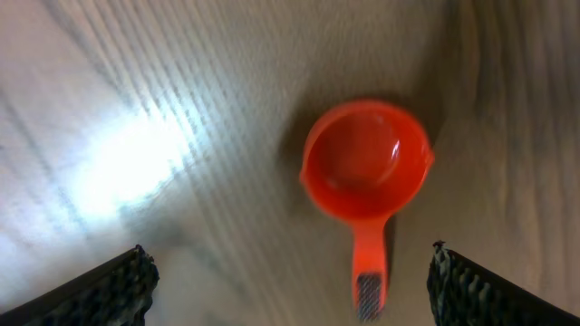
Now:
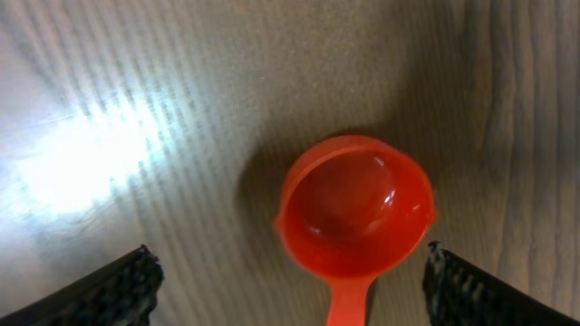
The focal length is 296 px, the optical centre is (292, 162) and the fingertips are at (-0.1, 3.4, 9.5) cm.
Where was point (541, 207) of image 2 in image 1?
[541, 149]
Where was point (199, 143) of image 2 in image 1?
[234, 123]
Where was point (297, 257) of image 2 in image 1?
[323, 206]
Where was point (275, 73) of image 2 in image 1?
[288, 58]
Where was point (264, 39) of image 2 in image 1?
[275, 32]
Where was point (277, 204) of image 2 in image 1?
[301, 165]
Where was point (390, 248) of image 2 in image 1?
[399, 190]
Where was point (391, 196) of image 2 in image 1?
[396, 147]
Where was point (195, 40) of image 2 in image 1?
[221, 41]
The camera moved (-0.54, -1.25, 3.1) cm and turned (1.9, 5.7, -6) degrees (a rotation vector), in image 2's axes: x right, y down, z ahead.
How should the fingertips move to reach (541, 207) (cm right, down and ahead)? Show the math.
Same point in image 1: (541, 149)
Lens distortion: small
With the camera's turn undone = (541, 149) rotated by (-1.9, -5.7, 6) degrees = (494, 182)
Disparity in x = 494 - 541 = -47 px
Pixels from centre = 494 - 292 = 202 px
Depth = (focal length * move right - pixels from centre * move ahead) / disparity = (296 * (-0.54) - 202 * 3.1) / (-47) = (-159.84 - 626.2) / (-47) = -786.04 / (-47) = 16.7 cm
Right of the camera ~ 14.3 cm
Down from the camera ~ 2.6 cm
Offset = (right, down, depth) - fingertips = (14.3, 2.6, 16.7) - (-0.1, 3.4, 9.5) = (14.4, -0.8, 7.2) cm
Between the fingers? no
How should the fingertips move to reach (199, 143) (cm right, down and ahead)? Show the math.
Same point in image 1: (234, 123)
Lens distortion: small
With the camera's turn undone = (234, 123) rotated by (-1.9, -5.7, 6) degrees = (207, 125)
Disparity in y = 125 - 143 = -18 px
Pixels from centre = 125 - 162 = -37 px
Depth = (focal length * move down - pixels from centre * move ahead) / disparity = (296 * (-1.25) - (-37) * 3.1) / (-18) = (-370 - (-114.7)) / (-18) = -255.3 / (-18) = 14.2 cm
Right of the camera = (x - centre x) * depth / focal length = (199 - 292) * 14.2 / 296 = -4.5 cm
Down from the camera = (y - centre y) * depth / focal length = (143 - 162) * 14.2 / 296 = -0.9 cm
Offset = (right, down, depth) - fingertips = (-4.5, -0.9, 14.2) - (-0.1, 3.4, 9.5) = (-4.4, -4.3, 4.7) cm
Between the fingers? no
